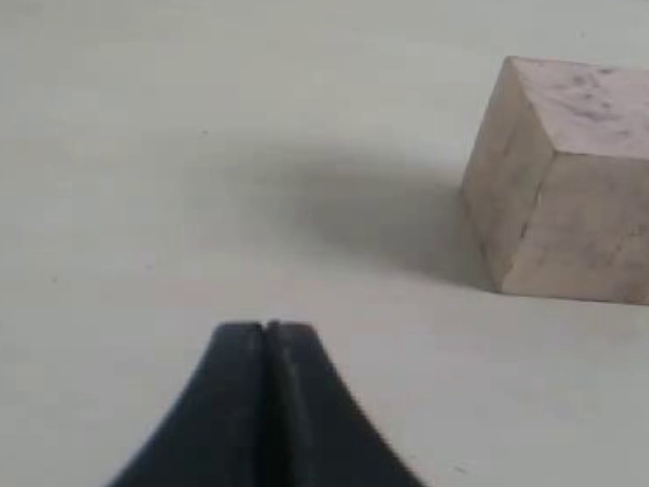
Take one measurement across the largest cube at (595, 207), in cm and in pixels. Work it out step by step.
Physical size ≈ 10.2 cm
Edge pixels: (587, 298), (609, 69)
Apparent size = sqrt((609 - 587)^2 + (298 - 69)^2) = 230 px
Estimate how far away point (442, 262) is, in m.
0.391
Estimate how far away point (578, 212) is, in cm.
34.8
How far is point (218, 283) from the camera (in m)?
0.367
